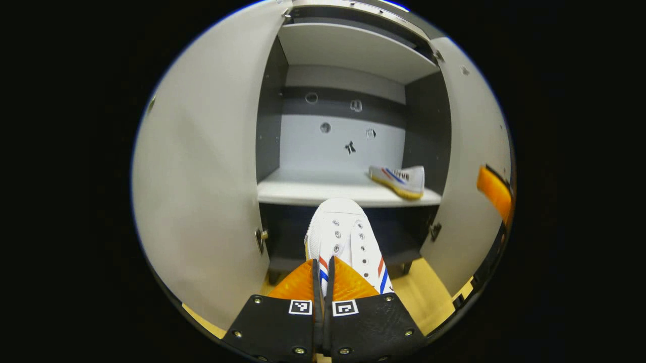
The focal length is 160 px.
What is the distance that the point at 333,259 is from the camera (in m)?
0.12

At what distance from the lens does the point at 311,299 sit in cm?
7.5

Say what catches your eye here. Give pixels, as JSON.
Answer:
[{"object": "back panel", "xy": [348, 136]}, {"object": "matching sneaker", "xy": [398, 180]}, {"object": "white canvas sneaker", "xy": [345, 242]}]

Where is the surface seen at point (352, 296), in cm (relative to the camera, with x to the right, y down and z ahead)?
(1.9, 8.0, 7.7)

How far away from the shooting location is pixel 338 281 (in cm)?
9.4

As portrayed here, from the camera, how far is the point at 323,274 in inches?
4.17

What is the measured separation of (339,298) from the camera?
0.247 ft

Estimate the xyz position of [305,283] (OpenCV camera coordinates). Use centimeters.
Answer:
(-1.1, 7.8, 9.2)

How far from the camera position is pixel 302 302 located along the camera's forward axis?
64 mm

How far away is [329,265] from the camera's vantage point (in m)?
0.11

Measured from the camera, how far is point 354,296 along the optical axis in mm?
76
